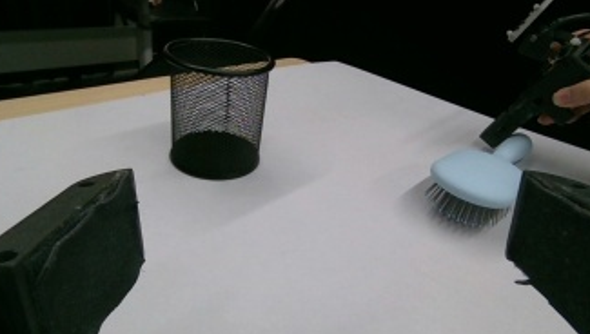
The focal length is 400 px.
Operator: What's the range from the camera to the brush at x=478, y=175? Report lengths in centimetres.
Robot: 32.7 centimetres.
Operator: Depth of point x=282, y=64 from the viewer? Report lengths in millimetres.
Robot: 736 millimetres.
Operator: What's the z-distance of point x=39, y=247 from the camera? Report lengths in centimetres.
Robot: 6.1 centimetres.
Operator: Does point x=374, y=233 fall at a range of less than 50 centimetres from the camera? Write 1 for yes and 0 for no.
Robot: 1
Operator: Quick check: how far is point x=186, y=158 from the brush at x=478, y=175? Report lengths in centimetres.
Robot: 24.7 centimetres.
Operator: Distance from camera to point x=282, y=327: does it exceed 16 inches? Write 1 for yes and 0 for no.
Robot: 0
